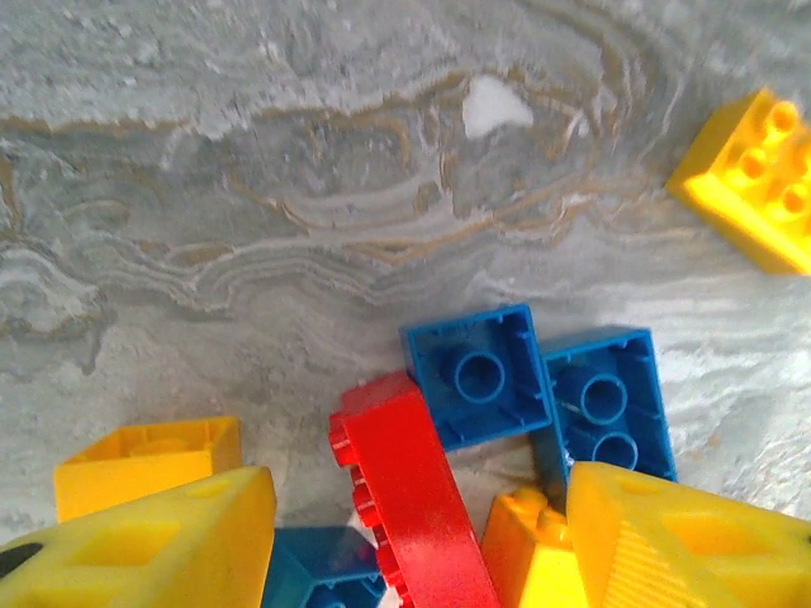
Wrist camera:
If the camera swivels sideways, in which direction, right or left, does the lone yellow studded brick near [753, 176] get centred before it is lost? Right
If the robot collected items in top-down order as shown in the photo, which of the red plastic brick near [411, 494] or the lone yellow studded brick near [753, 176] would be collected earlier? The lone yellow studded brick
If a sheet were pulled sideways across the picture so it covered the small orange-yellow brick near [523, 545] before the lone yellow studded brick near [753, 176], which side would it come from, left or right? Left
